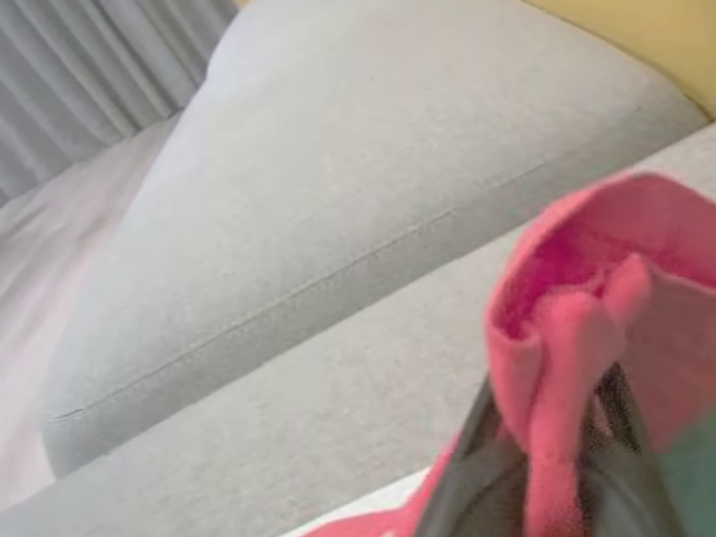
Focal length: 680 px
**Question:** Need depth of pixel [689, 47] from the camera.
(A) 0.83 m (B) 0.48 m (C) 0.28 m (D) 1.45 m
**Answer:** B

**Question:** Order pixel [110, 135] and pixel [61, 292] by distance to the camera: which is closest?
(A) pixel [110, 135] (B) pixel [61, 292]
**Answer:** B

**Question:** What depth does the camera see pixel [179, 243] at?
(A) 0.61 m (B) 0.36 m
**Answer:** A

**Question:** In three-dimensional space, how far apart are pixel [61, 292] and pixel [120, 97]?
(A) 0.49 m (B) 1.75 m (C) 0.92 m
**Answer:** B

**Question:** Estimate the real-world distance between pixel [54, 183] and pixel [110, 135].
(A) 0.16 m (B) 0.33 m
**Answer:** B

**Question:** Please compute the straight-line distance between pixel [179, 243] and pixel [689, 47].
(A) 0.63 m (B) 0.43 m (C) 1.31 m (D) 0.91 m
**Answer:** B

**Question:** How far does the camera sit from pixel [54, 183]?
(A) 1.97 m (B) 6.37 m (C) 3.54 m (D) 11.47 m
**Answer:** C

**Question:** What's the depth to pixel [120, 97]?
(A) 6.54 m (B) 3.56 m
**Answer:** B

